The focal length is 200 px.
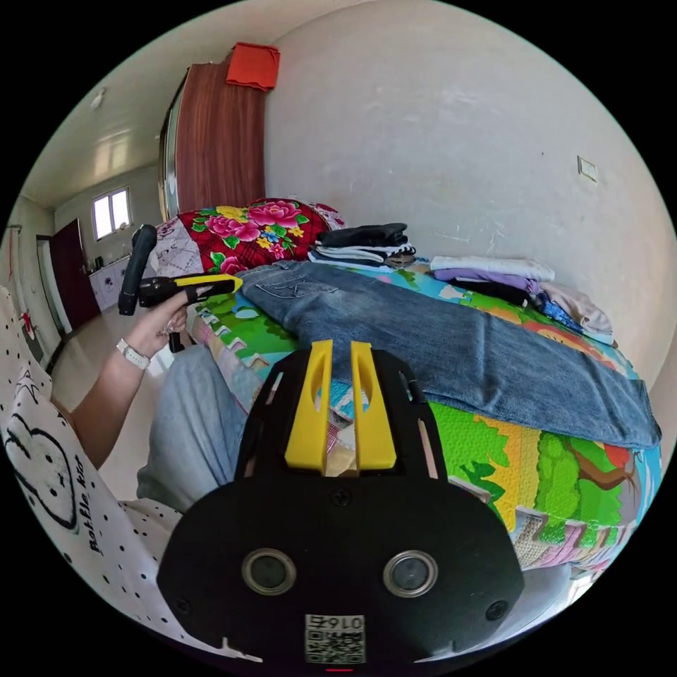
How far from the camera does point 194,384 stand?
1.283 ft

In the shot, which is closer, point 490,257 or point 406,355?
point 406,355

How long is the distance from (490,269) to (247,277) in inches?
34.29

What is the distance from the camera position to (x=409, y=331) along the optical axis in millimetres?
365

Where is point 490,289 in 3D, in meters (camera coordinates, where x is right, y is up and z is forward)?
(0.565, 0.210, 0.614)

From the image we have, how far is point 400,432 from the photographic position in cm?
6.7

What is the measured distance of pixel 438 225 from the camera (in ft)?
3.003

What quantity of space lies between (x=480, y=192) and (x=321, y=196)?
1035 millimetres

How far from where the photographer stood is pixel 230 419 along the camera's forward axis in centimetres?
44.0

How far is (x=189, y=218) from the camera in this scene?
0.680 meters

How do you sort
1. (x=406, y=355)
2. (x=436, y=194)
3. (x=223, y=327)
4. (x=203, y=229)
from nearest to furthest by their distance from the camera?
(x=406, y=355)
(x=223, y=327)
(x=203, y=229)
(x=436, y=194)

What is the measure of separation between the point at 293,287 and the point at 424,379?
0.406m

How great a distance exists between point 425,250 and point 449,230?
0.609ft

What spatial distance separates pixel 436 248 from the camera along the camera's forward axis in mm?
991

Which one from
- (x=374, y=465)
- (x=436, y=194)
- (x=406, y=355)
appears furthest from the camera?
(x=436, y=194)

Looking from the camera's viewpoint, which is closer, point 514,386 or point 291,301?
point 514,386

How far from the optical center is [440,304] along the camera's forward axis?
0.481 m

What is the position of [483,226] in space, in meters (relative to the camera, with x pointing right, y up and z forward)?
(0.748, 0.623, 0.780)

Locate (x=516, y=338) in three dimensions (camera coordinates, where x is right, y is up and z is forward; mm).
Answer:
(400, 15, 349)

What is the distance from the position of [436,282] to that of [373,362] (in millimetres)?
768

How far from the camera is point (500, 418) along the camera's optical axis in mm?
198

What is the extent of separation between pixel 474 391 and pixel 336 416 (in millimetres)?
188

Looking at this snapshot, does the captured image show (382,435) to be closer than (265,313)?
Yes
